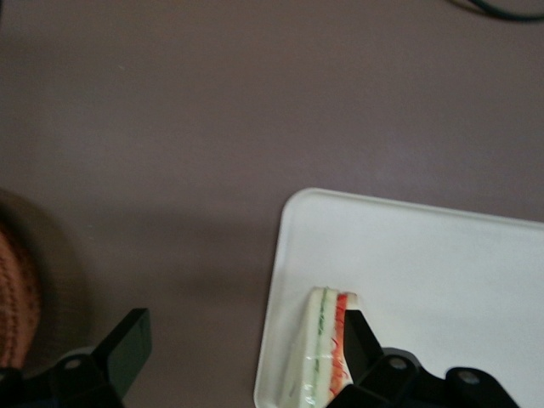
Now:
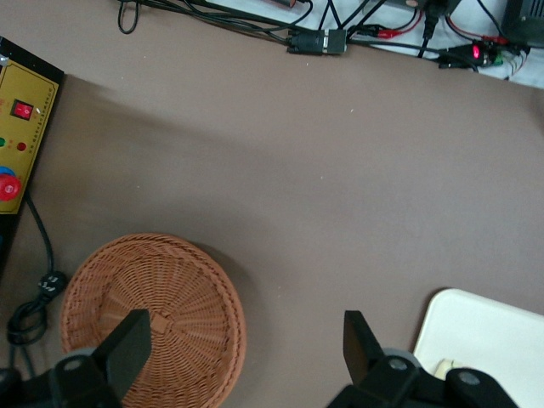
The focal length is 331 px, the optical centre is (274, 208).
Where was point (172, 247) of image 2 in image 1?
out of view
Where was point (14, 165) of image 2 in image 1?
out of view
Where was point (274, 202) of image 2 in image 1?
[66, 111]
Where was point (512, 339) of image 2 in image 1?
[399, 246]
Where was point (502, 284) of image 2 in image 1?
[379, 173]
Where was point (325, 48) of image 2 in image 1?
out of view
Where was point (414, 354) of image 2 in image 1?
[275, 288]
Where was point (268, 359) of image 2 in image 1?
[90, 324]
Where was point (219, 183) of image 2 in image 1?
out of view
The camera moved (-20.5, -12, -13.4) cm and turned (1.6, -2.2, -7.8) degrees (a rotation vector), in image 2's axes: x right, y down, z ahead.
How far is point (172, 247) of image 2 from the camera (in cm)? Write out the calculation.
Match in image 1: out of view, so can't triangulate
Depth by eye ≈ 48.2 cm
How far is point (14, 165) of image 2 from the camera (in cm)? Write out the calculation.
Match in image 1: out of view, so can't triangulate
Depth by eye ≈ 51.2 cm
